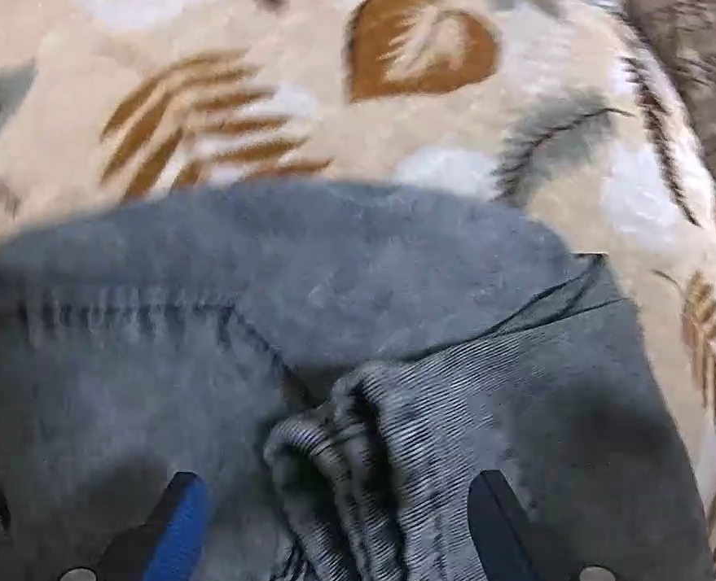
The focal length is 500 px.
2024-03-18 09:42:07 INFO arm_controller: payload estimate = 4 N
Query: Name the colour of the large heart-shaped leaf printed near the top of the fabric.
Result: The heart-shaped leaf is brown.
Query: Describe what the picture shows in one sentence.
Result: A folded grey denim garment lies on a cream fabric with a leaf print, with the two fingers of a gripper visible at the bottom edge.
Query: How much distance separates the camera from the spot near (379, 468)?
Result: 5.8 inches
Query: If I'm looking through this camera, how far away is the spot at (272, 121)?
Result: 9.5 inches
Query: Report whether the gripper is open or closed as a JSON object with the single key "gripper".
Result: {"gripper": "open"}
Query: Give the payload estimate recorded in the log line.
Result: The payload estimate is 4 N.
